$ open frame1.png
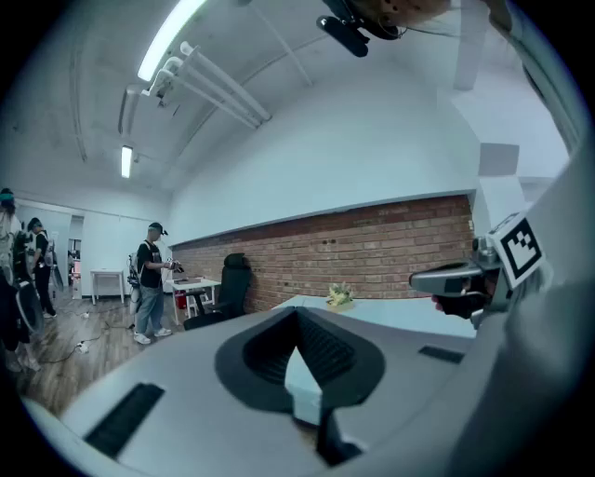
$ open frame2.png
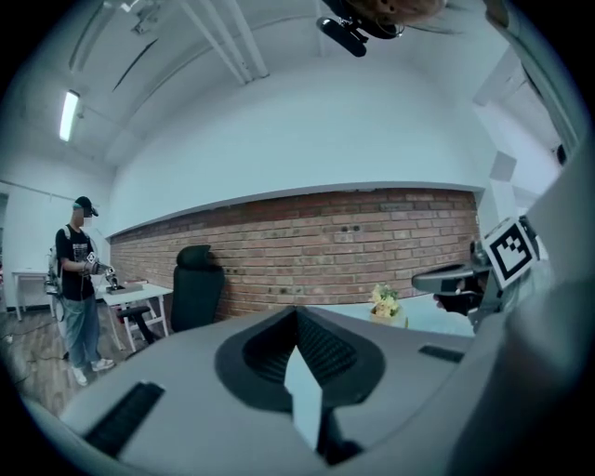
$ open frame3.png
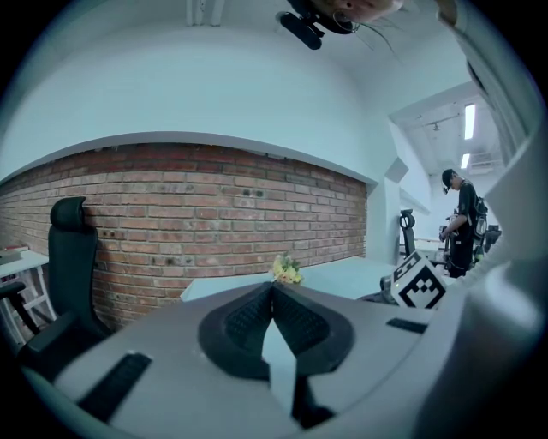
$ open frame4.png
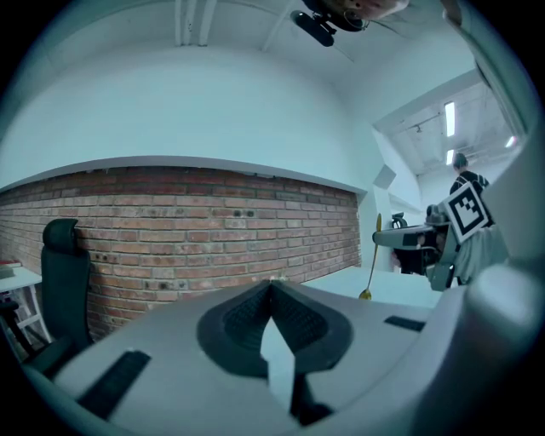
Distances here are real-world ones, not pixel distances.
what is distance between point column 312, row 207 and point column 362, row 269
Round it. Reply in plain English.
Roughly 2 ft in a straight line.
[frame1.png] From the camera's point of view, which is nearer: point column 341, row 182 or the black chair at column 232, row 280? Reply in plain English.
Pretty sure it's point column 341, row 182.
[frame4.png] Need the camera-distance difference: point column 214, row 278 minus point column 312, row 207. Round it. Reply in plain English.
That's about -1 ft.
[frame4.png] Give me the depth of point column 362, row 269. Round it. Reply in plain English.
Approximately 3 ft.
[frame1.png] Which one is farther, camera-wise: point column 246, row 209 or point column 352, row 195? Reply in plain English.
Point column 246, row 209 is further away.
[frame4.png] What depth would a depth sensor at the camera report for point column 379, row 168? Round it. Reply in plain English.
The depth is 3 ft.
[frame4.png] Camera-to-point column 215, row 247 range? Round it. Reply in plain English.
It's about 2 ft away.
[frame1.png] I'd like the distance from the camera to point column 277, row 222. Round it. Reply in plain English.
I'd estimate 4 ft.
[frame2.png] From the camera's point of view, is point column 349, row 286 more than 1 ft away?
Yes.
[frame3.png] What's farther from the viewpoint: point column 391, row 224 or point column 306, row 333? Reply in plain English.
Point column 391, row 224 is further away.
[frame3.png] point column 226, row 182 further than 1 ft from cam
Yes.
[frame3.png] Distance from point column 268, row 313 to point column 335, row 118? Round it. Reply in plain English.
About 4 ft.
